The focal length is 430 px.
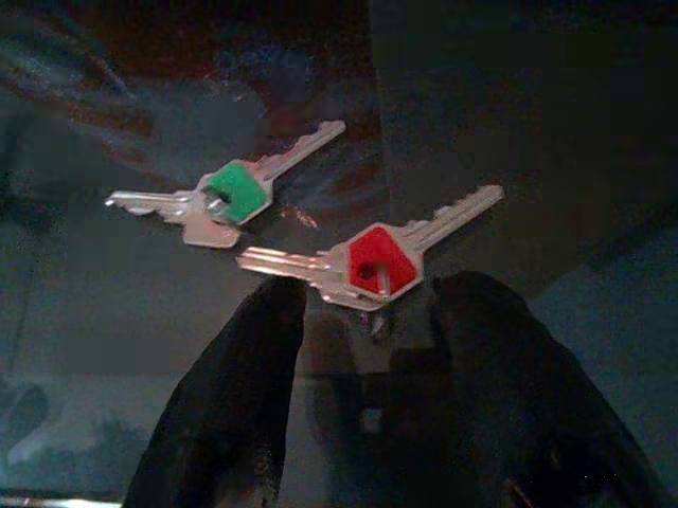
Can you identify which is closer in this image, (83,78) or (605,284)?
(605,284)

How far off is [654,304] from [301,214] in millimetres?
104

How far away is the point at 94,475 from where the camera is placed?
122 mm

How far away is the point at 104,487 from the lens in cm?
12.1

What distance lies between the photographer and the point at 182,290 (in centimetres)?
13.5

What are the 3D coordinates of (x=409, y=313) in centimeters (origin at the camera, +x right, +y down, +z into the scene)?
(2.0, 1.9, 12.3)

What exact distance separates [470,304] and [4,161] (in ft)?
0.58

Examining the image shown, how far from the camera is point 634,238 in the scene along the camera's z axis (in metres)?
0.12

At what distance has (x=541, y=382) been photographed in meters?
0.07

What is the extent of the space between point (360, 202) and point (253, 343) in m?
0.07

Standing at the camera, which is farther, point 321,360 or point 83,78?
point 83,78

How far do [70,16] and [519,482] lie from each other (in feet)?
0.72

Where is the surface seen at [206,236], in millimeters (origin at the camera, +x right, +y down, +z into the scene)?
(-42, -4, 135)

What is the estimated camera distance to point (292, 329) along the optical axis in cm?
9.3

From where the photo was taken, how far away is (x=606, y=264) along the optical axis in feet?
0.40

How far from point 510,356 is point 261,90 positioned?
125mm

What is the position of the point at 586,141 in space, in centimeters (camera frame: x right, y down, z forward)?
(7.7, -3.4, 13.2)

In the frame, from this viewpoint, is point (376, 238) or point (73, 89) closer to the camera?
point (376, 238)

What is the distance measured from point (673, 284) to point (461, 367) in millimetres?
78

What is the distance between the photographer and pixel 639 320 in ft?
0.38

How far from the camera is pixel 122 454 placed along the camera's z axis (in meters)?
0.12
